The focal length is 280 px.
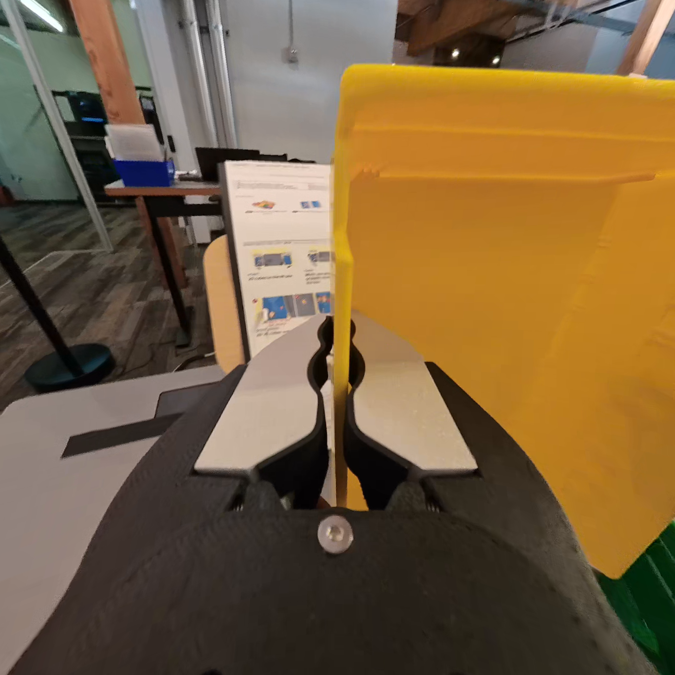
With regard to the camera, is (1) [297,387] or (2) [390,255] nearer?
(1) [297,387]

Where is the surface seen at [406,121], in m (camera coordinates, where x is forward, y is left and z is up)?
(0.103, -0.025, 0.078)

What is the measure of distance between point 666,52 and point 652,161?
8.372m

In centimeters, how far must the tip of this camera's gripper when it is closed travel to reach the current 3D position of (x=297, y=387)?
6.5

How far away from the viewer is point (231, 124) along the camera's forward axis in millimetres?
3474

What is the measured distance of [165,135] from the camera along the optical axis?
303.0cm

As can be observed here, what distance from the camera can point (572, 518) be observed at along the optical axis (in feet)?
0.743

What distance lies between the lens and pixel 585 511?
0.716 ft

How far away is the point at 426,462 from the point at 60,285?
11.809 feet

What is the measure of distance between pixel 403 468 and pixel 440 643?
2.8cm

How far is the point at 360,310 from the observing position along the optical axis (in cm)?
18.5

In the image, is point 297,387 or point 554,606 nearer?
point 554,606

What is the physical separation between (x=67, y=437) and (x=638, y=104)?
0.752m

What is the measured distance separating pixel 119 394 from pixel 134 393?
27mm

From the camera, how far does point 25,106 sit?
4.167 m

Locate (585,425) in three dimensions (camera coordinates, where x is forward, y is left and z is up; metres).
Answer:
(0.208, -0.183, -0.065)

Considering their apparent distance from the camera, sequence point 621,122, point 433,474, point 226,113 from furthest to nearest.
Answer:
point 226,113, point 621,122, point 433,474

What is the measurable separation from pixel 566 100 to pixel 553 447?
0.240 meters

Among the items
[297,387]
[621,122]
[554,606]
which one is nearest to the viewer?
[554,606]

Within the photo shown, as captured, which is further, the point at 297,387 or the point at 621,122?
the point at 621,122

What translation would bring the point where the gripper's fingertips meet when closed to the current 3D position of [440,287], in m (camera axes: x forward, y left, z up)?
(0.044, -0.067, 0.023)

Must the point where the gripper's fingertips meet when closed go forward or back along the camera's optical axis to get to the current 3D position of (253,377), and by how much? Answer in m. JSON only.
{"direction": "back", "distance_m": 0.054}

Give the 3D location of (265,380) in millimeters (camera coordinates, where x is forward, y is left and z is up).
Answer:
(87, 22, -13)

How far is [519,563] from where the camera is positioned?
4.6 centimetres

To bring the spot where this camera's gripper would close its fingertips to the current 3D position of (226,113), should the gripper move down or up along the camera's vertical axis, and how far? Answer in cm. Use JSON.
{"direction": "up", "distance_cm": 270.2}

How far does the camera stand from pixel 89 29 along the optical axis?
167.0cm

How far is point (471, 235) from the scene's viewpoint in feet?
0.581
